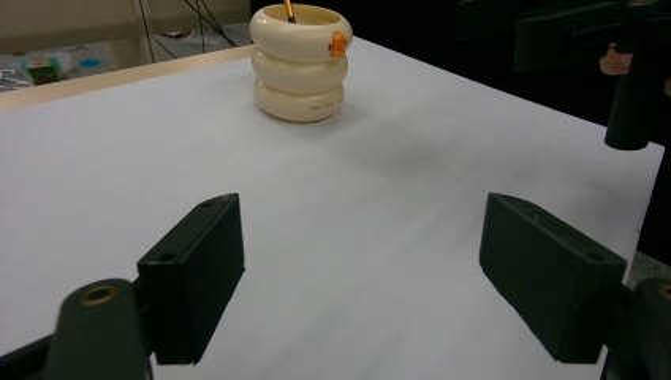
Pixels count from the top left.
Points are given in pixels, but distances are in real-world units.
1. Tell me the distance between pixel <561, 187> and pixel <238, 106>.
Roughly 13.7 inches.
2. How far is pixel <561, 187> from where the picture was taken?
I'd estimate 13.1 inches.
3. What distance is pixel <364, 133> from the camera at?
Maybe 14.7 inches.
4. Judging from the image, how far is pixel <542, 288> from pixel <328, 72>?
I'd say 11.8 inches.
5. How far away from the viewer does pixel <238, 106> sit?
About 15.3 inches.
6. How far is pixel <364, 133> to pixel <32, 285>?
It's about 11.6 inches.
